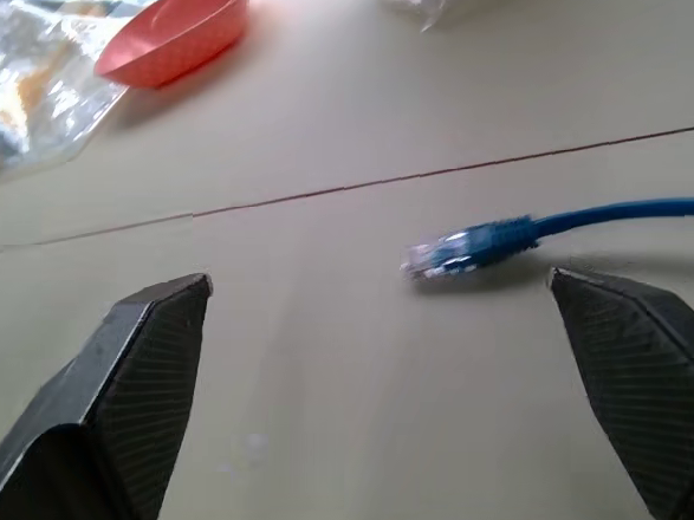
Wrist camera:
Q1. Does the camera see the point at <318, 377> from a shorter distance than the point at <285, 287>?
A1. Yes

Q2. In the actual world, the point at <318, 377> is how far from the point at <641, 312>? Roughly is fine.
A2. Approx. 0.09 meters

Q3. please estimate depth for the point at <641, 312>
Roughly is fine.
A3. Approx. 0.07 meters

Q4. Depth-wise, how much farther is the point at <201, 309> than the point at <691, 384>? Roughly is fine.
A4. Approx. 0.03 meters

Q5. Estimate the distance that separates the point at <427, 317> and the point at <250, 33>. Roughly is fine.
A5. Approx. 0.31 meters

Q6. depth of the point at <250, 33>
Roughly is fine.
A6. Approx. 0.36 meters

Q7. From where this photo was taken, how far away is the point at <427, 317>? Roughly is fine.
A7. Approx. 0.14 meters

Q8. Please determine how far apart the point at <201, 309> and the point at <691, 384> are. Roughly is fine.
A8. Approx. 0.08 meters

